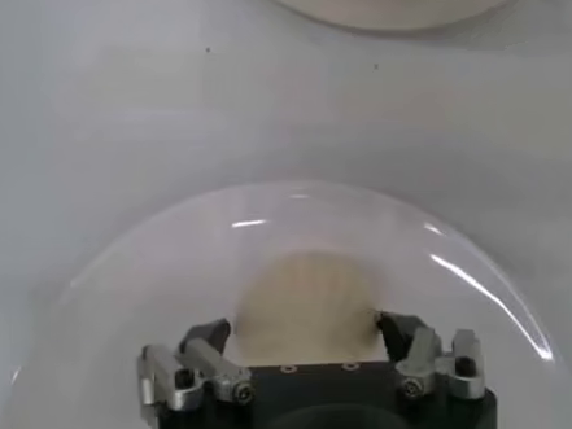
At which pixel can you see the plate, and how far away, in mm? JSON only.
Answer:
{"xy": [125, 280], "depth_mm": 237}

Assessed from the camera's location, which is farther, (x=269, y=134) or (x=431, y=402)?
(x=269, y=134)

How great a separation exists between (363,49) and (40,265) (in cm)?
24.4

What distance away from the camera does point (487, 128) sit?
283 millimetres

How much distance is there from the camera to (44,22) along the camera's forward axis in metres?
0.274

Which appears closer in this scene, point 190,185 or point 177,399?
point 177,399

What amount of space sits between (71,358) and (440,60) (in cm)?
29.4

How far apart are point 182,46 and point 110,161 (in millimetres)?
88

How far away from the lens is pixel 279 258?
248mm

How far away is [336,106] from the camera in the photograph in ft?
0.916

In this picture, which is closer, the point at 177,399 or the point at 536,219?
the point at 177,399

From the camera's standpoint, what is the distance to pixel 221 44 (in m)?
0.281

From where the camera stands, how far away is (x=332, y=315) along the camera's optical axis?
254mm

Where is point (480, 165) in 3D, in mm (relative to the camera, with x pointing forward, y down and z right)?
(278, -32, 126)

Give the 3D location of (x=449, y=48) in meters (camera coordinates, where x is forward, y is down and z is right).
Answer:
(0.291, -0.112, 0.110)

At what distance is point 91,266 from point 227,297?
7.8cm

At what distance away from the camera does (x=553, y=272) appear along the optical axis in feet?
0.878

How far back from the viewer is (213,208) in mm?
243
